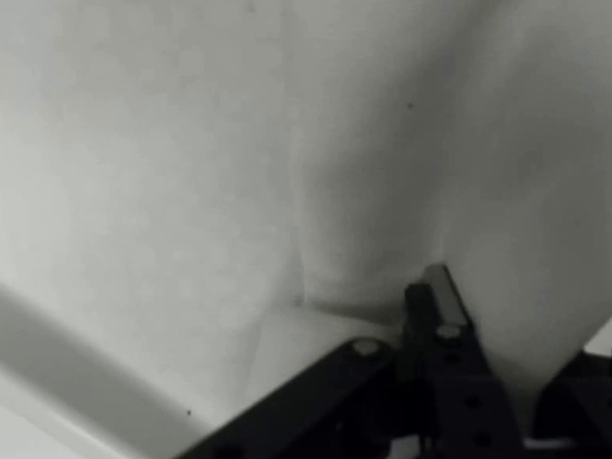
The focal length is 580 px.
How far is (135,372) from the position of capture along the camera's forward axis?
8.43 inches

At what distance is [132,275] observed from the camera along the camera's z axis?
20.0 centimetres

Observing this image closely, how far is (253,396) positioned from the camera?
0.21m

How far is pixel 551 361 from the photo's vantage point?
0.380ft

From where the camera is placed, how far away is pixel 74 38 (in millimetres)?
171

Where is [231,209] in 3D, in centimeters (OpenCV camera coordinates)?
(-2.4, -0.6, 18.7)

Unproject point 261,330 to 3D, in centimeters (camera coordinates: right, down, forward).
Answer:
(-1.5, 3.6, 20.3)

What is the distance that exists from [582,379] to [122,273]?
0.15m

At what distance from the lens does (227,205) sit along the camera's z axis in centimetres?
18.7

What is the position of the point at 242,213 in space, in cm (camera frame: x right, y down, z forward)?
(-2.0, -0.5, 18.7)

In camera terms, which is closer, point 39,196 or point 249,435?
point 249,435

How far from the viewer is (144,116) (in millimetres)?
178

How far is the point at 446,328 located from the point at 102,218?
0.12 meters

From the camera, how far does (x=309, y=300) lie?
193mm

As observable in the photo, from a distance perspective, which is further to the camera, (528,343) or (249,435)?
(528,343)

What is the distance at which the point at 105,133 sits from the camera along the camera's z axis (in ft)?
0.59

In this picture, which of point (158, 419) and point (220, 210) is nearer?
point (220, 210)

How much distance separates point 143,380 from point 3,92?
0.11m

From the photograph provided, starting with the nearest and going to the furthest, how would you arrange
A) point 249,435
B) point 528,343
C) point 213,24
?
point 249,435, point 528,343, point 213,24

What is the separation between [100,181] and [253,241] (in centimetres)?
5.0

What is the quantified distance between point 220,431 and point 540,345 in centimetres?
7.1

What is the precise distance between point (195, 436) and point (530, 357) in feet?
0.46

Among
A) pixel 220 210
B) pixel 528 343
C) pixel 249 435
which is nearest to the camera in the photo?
pixel 249 435
